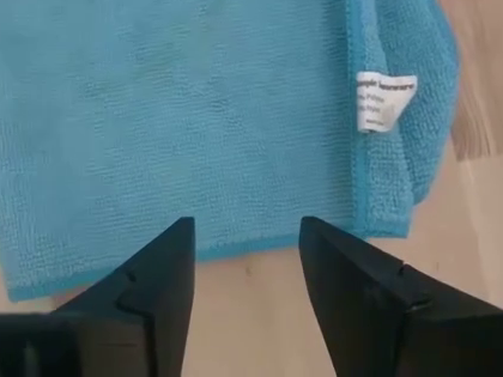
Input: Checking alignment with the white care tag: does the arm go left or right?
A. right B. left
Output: A.
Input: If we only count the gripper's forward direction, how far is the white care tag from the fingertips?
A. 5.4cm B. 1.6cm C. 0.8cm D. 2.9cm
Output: A.
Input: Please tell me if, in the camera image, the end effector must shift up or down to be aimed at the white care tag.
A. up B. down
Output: A.
